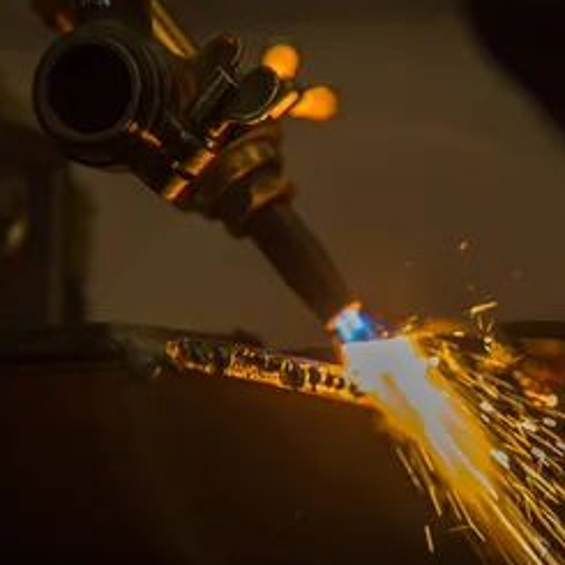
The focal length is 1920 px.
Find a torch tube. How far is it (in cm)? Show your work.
Position in the image: (300, 259)
Opposite edges: (261, 208), (340, 312)
Size in the image = sqrt((340 - 261)**2 + (312 - 208)**2) = 131 px
Actual size ~ 5.5 cm
Distance = focal length * actual size / size in the image = 1920 * 5.5 / 131 = 80.6 cm
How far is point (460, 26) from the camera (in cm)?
112.6
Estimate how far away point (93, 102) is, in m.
0.70
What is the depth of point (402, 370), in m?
0.78
